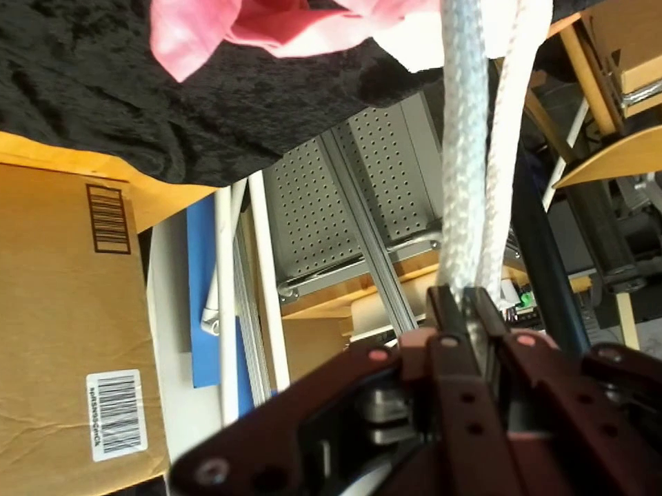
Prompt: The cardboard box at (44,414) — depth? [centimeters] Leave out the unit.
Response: 43.0

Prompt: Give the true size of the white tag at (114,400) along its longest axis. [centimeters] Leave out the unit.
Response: 7.7

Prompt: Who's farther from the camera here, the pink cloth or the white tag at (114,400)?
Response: white tag

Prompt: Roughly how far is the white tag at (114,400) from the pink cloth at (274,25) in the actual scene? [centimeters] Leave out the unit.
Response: 38.3

